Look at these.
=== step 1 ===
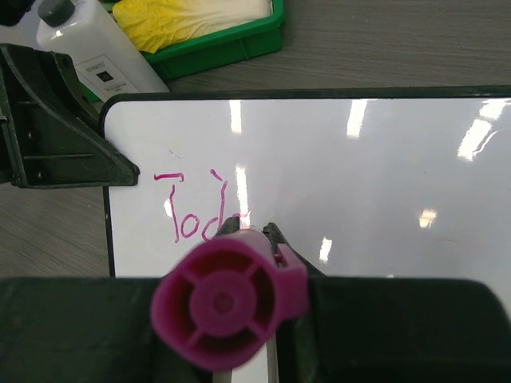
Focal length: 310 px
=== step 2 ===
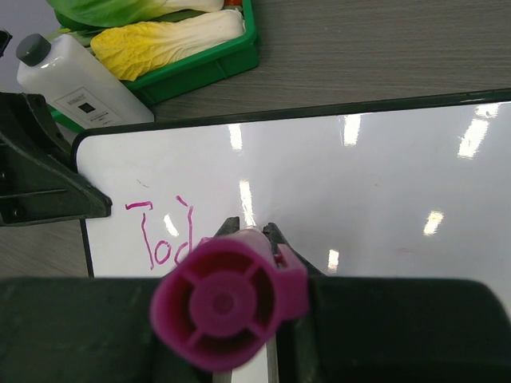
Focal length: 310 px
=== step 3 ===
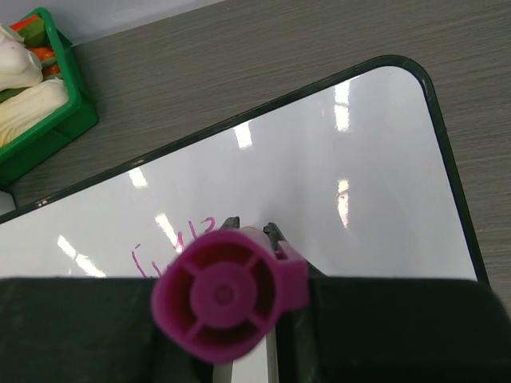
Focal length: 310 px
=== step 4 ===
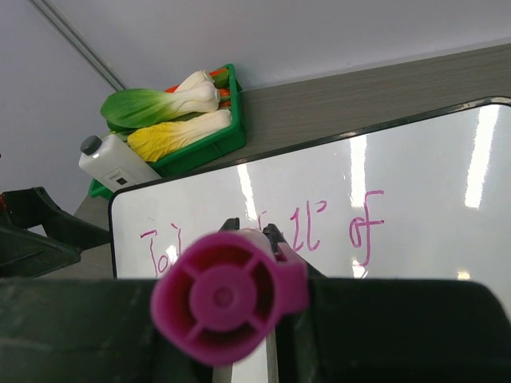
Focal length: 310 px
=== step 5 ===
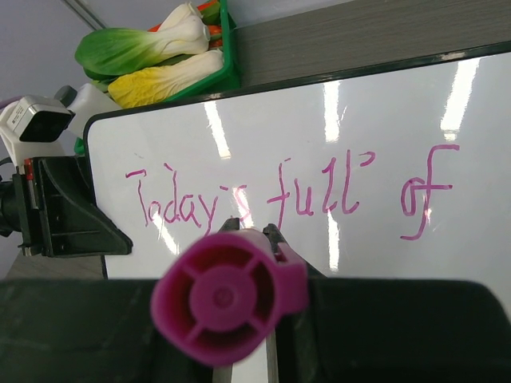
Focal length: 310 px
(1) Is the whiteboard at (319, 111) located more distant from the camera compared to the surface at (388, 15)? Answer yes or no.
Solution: No
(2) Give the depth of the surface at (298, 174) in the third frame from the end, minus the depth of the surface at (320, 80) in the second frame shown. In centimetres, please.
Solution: -22.2 cm
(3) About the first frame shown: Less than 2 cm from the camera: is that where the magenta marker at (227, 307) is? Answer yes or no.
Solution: No
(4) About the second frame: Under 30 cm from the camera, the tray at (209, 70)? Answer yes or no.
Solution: No
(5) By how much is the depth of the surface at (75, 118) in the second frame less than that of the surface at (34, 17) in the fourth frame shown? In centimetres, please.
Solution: 32.7 cm
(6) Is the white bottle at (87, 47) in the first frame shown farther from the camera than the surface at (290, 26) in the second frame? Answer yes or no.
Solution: No
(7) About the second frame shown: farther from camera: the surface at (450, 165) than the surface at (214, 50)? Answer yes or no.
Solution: No
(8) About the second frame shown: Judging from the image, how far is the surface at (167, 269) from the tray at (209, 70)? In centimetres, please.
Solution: 31.3 cm
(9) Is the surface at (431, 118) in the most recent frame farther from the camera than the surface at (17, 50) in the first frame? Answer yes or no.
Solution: No
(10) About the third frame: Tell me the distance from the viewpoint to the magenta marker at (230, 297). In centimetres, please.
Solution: 4.5 cm
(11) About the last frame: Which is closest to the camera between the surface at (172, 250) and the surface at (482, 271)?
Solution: The surface at (482, 271)
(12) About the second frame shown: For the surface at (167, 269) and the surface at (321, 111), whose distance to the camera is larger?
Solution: The surface at (167, 269)
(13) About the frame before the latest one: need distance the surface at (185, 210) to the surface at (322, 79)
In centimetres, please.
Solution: 43.4 cm
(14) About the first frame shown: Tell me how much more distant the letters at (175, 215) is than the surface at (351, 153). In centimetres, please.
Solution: 5.2 cm
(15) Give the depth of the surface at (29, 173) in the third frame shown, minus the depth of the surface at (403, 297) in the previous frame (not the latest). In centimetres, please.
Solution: 44.9 cm
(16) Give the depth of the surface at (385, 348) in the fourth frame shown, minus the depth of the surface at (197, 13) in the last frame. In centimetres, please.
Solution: -51.2 cm
